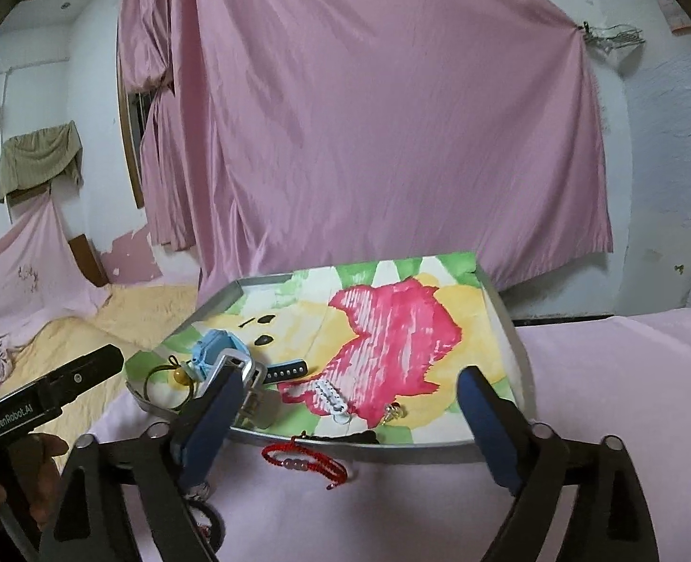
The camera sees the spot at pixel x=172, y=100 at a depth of 43.9 in.
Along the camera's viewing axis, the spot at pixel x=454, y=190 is 34.5 in out.
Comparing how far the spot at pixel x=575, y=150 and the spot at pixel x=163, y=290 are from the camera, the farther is the spot at pixel x=163, y=290.
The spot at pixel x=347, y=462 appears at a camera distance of 6.6 in.
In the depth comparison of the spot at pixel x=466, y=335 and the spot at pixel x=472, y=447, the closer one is the spot at pixel x=472, y=447.
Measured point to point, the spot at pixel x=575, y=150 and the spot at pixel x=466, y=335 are 37.4 in apart.
